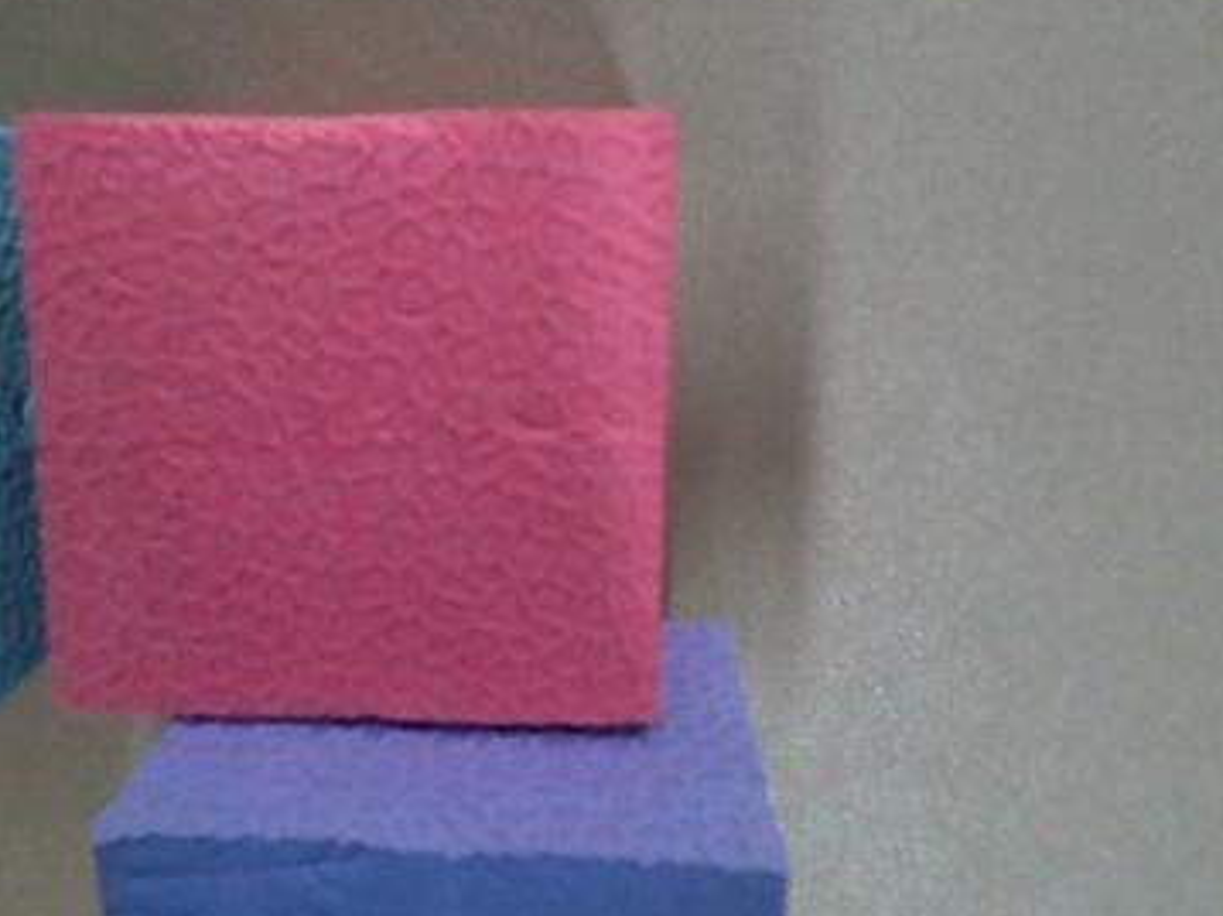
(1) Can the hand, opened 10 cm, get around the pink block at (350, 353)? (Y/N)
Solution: Y
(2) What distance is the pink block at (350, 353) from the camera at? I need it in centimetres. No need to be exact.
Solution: 11 cm
